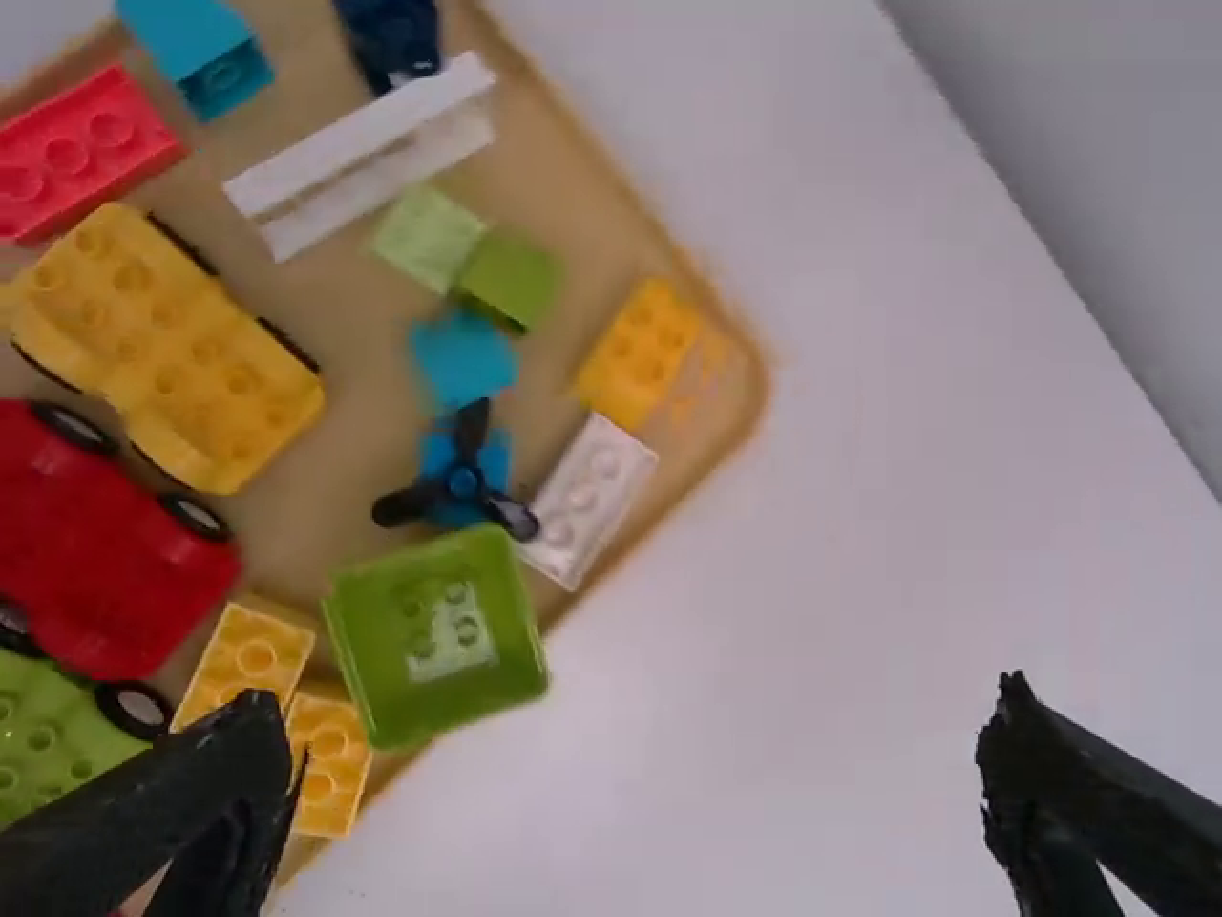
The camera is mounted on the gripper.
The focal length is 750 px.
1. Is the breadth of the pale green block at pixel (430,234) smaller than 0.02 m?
No
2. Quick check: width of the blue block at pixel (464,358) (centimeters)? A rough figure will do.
3 cm
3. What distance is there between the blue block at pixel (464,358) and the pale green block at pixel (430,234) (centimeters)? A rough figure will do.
5 cm
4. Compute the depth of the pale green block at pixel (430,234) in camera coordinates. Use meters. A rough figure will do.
0.28 m
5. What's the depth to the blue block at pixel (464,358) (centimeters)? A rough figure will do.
28 cm
